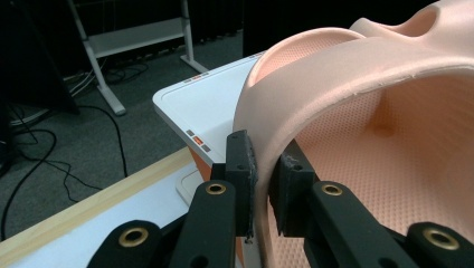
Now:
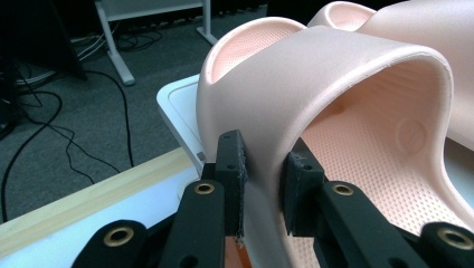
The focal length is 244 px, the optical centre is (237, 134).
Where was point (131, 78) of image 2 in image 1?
[122, 108]
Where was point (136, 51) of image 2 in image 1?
[125, 83]
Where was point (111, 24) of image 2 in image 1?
[99, 60]
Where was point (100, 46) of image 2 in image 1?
[89, 82]
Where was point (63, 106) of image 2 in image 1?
[57, 141]
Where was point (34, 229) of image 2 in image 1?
[54, 230]
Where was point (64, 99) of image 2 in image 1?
[58, 135]
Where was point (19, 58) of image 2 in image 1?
[12, 100]
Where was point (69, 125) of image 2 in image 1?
[65, 159]
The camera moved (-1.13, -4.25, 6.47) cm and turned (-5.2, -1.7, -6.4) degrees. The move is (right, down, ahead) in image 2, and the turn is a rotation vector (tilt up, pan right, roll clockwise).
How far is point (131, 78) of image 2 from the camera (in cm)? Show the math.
In image 1: (122, 108)
Lens distortion: small
With the camera's turn undone = (122, 108) rotated by (5.2, 1.7, 6.4) degrees = (134, 73)
Shift in y = 73 − 78 = -5 px, too small to triangulate
Depth ≈ 152.8 cm
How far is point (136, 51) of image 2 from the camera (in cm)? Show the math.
In image 1: (125, 83)
Lens distortion: small
With the camera's turn undone = (125, 83) rotated by (5.2, 1.7, 6.4) degrees = (139, 48)
Shift in x = 139 − 136 = 3 px, too small to triangulate
Depth ≈ 179.9 cm
